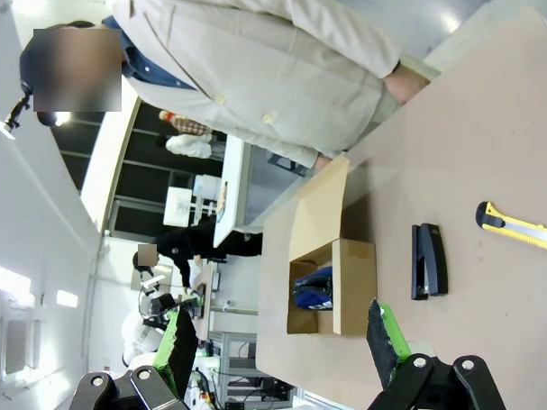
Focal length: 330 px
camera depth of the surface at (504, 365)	0.309 m
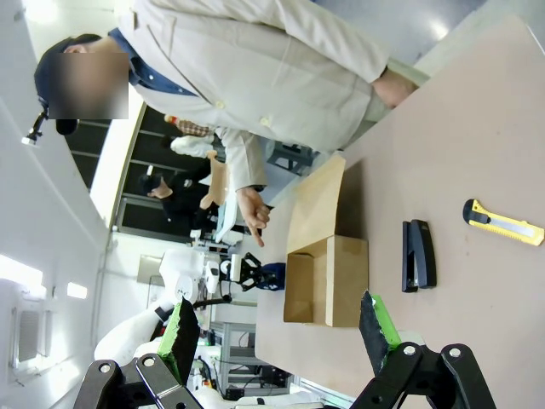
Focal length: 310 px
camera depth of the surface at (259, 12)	0.527 m
